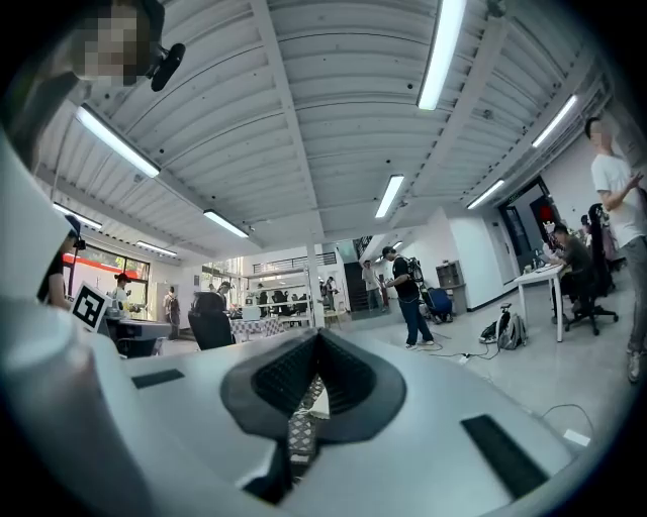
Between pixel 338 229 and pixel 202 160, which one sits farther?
pixel 338 229

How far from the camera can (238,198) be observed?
246.2 cm

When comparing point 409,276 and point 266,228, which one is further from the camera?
point 266,228

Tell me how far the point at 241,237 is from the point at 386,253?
365.7cm

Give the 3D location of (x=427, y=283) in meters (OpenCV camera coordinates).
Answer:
(3.484, 0.909, 4.379)

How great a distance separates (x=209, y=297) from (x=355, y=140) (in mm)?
2350

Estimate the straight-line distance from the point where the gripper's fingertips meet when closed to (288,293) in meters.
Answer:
4.562

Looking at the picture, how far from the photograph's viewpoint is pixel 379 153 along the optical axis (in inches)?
75.74

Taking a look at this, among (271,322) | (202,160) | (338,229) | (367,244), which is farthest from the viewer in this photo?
(367,244)

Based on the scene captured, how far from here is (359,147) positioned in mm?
1820

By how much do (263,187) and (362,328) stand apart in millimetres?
4039

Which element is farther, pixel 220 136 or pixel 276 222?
pixel 276 222

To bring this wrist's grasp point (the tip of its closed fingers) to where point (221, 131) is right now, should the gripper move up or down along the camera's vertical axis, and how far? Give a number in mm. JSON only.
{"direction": "up", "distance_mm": 1478}

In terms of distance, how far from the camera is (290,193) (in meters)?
2.606

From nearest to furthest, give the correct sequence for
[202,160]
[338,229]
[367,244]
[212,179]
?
[202,160], [212,179], [338,229], [367,244]

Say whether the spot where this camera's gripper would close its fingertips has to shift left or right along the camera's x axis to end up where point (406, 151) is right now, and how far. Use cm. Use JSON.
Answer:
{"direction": "right", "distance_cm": 130.8}

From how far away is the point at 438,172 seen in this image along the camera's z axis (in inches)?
88.75

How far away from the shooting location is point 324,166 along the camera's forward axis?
2.100 meters

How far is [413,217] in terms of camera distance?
3.996 metres

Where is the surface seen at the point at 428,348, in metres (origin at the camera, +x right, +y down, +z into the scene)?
(1.632, 1.427, 1.825)

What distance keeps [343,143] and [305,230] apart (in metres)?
2.642

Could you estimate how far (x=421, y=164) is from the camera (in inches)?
82.47

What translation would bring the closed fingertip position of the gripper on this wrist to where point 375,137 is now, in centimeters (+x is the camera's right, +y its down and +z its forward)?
(72.8, -162.4, 155.3)

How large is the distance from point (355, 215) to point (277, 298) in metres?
3.116

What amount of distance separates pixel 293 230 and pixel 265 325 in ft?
8.408

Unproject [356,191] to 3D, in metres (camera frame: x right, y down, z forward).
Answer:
(0.675, -1.245, 2.764)

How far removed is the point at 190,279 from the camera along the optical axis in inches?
185.07
